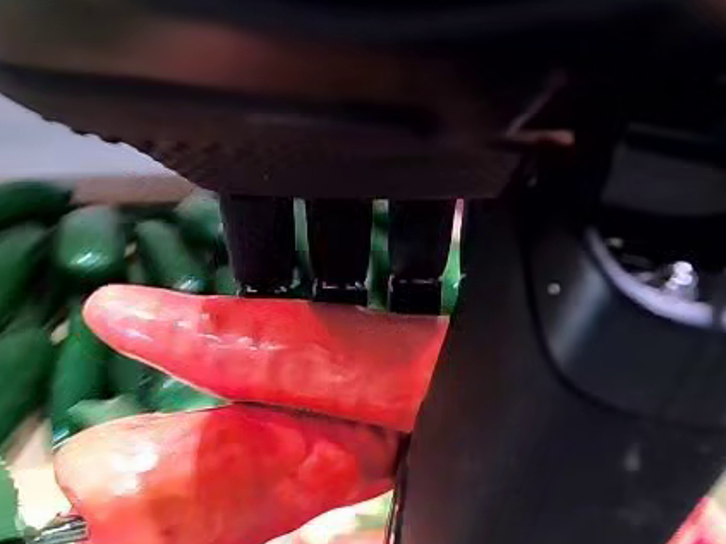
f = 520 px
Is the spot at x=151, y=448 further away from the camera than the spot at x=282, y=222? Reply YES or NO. NO.
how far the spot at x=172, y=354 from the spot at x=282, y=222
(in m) About 0.041 m.
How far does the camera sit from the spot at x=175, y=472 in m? About 0.089 m.
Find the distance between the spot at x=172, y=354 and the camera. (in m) About 0.106 m.
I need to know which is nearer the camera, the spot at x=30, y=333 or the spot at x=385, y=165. The spot at x=385, y=165.
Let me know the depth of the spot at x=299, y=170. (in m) About 0.078 m.
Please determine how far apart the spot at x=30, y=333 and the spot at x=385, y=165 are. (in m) About 0.339 m.
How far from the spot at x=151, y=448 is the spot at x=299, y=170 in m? About 0.056 m.
